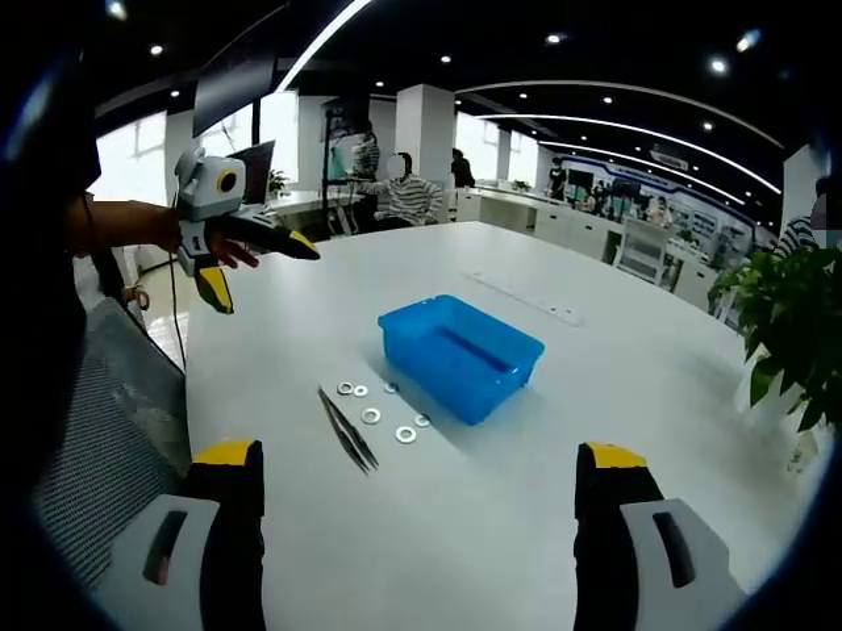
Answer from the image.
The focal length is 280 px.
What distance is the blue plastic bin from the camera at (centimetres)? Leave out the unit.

35.1

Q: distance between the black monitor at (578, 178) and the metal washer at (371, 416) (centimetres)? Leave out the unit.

523.0

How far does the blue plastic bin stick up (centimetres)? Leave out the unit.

5.5

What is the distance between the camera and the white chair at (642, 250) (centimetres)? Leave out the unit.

178.8

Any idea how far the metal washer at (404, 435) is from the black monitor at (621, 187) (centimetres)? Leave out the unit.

552.4

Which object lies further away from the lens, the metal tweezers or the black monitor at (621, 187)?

black monitor

